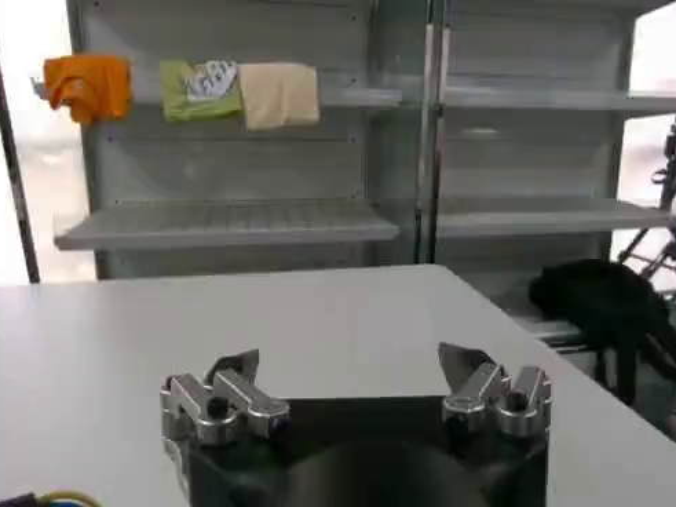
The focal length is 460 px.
Operator: Is it the case that pixel <132, 33> is closer to the camera than pixel <86, 91>?
(a) Yes (b) No
Robot: b
Operator: What's the camera's distance to pixel <50, 241>?
(a) 1.73m (b) 1.01m (c) 2.96m (d) 5.06m
Robot: a
Operator: How far away does pixel <303, 199> sit from the point where this was shot?
(a) 0.78m (b) 0.37m (c) 1.63m (d) 0.18m
Robot: c
